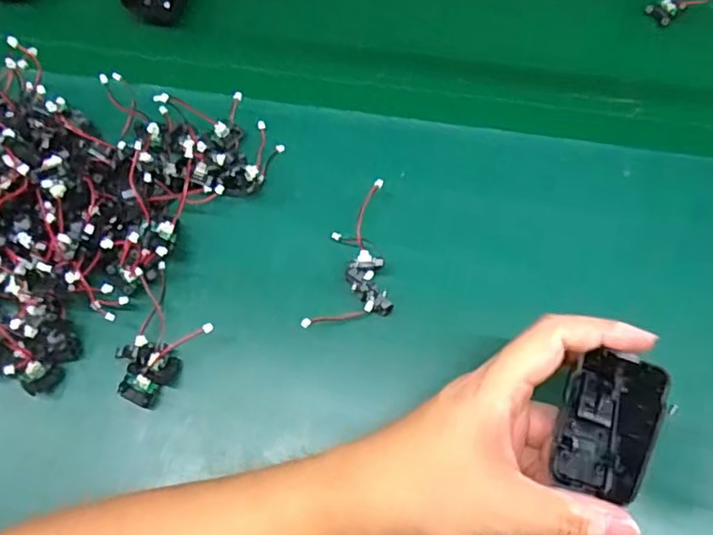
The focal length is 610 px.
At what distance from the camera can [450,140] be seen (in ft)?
1.370

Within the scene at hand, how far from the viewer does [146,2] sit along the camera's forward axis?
44.7 cm

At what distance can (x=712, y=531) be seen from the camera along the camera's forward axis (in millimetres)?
333

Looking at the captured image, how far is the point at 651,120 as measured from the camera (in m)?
0.555

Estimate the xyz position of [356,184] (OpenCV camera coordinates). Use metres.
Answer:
(0.000, -0.054, 0.401)

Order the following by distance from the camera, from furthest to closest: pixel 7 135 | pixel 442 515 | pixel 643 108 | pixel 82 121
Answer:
pixel 643 108 → pixel 82 121 → pixel 7 135 → pixel 442 515

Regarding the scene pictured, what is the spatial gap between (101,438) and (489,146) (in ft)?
1.005

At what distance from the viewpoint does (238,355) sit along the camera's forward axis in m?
0.367

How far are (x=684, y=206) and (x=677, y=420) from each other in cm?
14.0

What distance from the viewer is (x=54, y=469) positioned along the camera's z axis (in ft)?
1.137

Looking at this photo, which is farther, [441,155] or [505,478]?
[441,155]

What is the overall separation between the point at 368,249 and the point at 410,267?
3.0cm

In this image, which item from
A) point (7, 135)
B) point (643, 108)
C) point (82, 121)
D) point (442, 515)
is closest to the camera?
point (442, 515)

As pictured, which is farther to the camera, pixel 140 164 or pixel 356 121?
pixel 356 121

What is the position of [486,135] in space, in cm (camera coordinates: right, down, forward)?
(9.0, -9.1, 42.3)

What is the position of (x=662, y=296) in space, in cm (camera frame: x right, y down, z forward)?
(19.1, 1.8, 38.2)

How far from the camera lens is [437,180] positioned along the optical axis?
40.7 cm

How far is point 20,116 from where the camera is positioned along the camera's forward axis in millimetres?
353

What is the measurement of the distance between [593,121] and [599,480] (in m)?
0.380

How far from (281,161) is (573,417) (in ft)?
0.783

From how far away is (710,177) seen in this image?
40.4cm

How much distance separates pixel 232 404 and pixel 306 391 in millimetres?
44

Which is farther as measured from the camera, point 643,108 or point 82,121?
point 643,108
